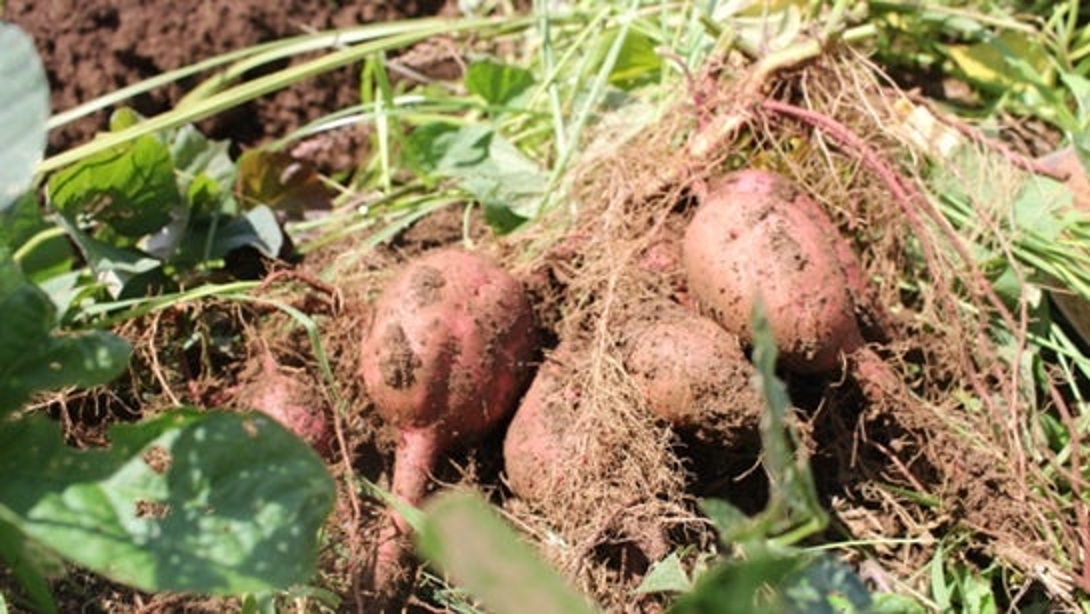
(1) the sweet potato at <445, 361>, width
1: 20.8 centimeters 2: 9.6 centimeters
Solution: 2
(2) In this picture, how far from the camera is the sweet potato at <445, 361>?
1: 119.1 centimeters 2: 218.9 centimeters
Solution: 1
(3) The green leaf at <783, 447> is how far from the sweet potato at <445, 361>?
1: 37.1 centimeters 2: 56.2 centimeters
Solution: 1
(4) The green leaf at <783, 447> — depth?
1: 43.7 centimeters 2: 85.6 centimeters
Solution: 2
